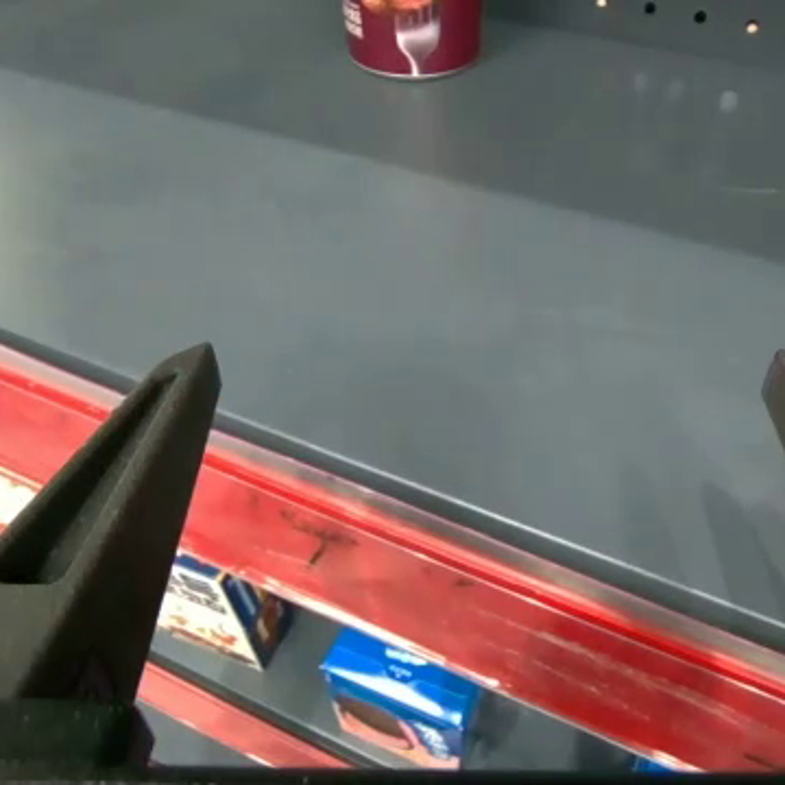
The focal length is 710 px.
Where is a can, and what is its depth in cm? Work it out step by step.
Position in the image: (413, 35)
Edges: (347, 40), (478, 40)
Span in the image = 478 − 347 = 131 px
Physical span ≈ 6.8 cm
Depth = focal length × physical span ÷ span in the image = 710 × 6.8 ÷ 131 = 36.9 cm
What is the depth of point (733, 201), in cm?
29.2
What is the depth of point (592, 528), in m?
0.196
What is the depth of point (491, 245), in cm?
27.4
